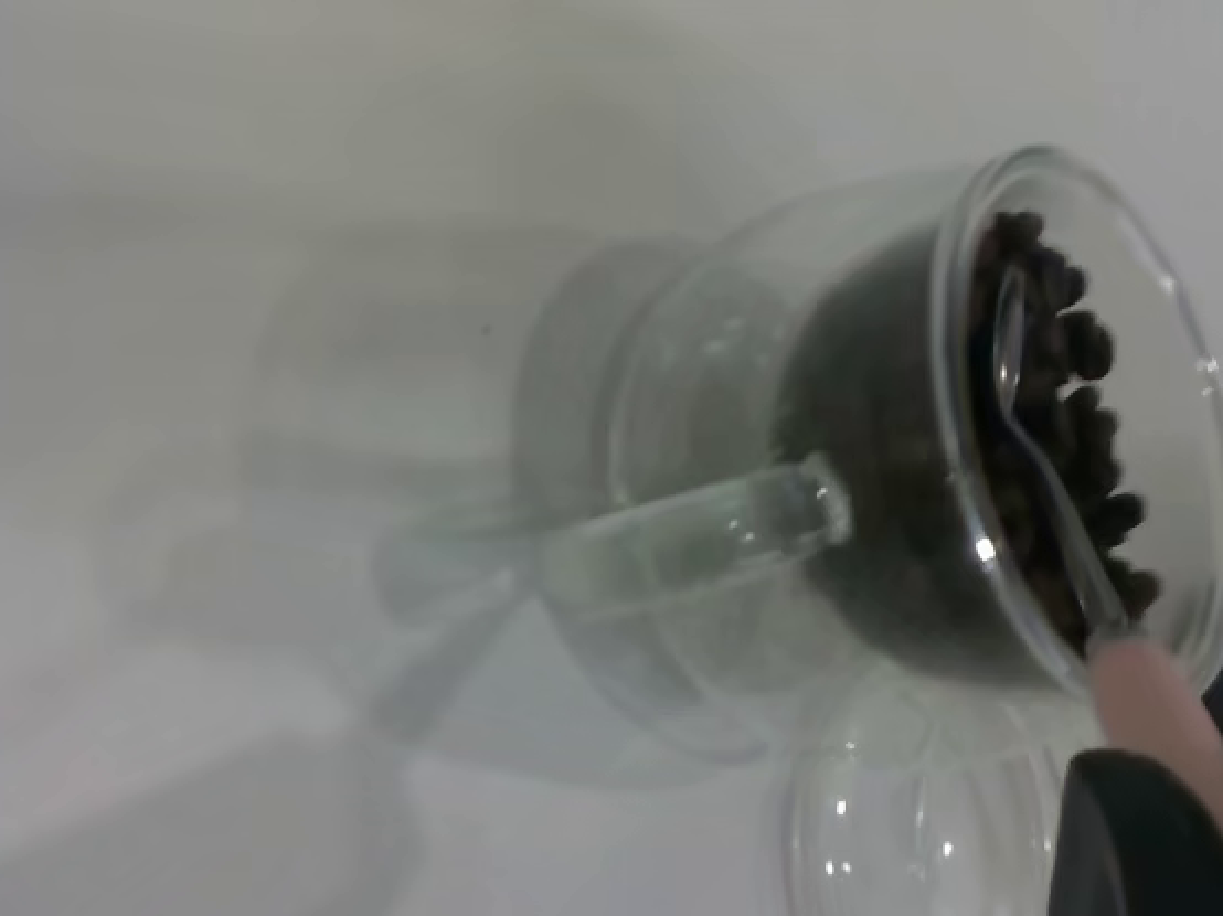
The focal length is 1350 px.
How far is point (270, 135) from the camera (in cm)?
20.7
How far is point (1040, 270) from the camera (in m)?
0.223
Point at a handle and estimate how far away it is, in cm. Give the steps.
Position in the image: (707, 539)
Edges: (681, 496), (708, 589)
Apparent size = √((708 - 681)² + (589 - 496)²) = 97 px
True size ≈ 1.3 cm
Distance from the camera = focal length · true size / apparent size = 1350 · 1.3 / 97 = 18.1 cm
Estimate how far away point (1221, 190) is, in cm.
45.3
